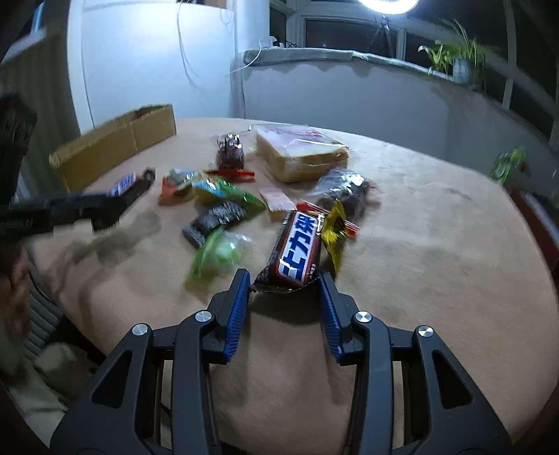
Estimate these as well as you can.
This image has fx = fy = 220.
how far away is the yellow candy seen at (333, 228) from the point at (407, 150)
(Unit: meters)
0.286 m
Is the point at (407, 150) in front of the yellow candy seen at (333, 228), as seen from the camera?
No
Say how far the point at (300, 235) is from the point at (213, 279). (Unit: meters)
0.063 m
the camera and the point at (177, 337) less than 0.15 m apart?
Yes
The point at (300, 235) or the point at (249, 247): which one is farther away from the camera?
The point at (249, 247)
Is the point at (213, 279) or is the point at (264, 88) the farther one from the camera?
The point at (264, 88)
